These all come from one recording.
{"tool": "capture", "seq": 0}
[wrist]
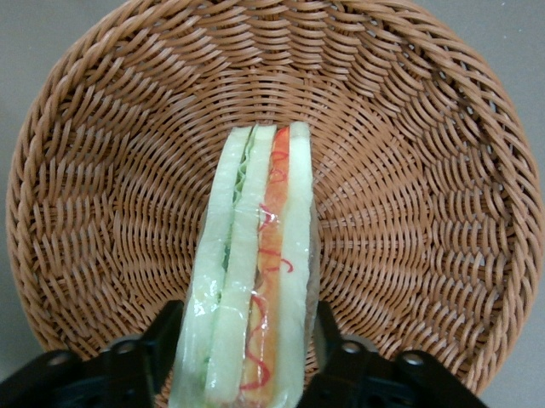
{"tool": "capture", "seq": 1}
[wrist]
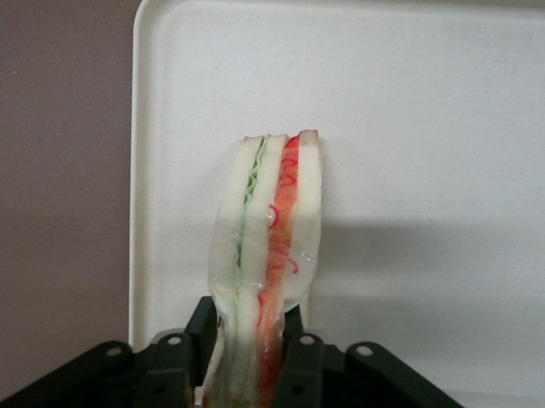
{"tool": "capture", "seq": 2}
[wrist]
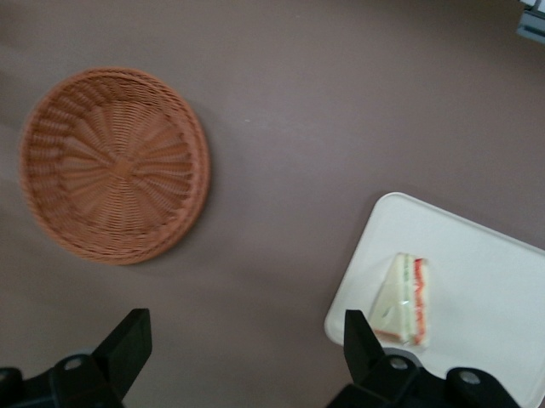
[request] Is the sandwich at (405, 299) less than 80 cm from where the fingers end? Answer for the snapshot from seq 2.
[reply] Yes
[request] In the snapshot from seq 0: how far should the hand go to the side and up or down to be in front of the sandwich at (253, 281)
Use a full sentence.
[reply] Before approaching the sandwich at (253, 281), the arm must first move 0.4 cm to the right and 2.7 cm up.
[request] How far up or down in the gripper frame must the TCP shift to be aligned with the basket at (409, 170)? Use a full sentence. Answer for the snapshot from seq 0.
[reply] The tool-frame vertical offset from the gripper line to the basket at (409, 170) comes out to 6.8 cm up.
